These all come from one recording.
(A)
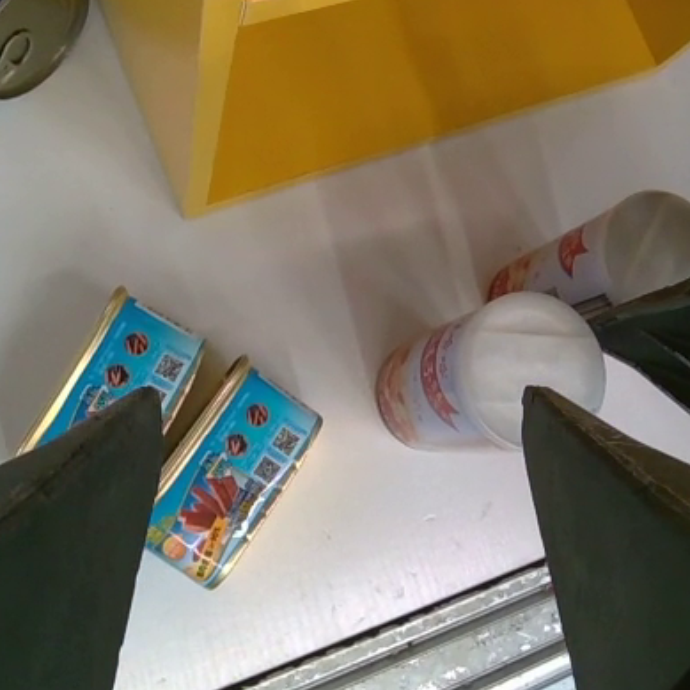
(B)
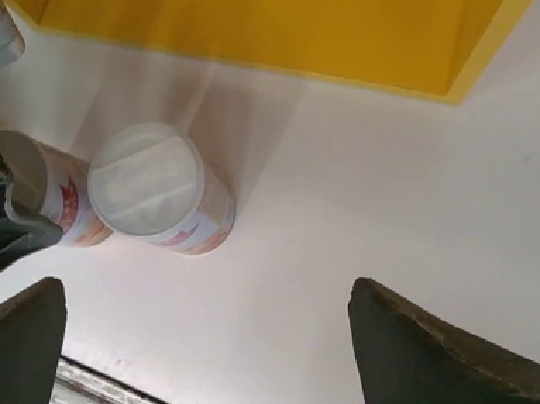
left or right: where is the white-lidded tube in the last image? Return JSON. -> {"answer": "left"}
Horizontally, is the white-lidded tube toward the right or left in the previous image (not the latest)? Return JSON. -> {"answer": "right"}
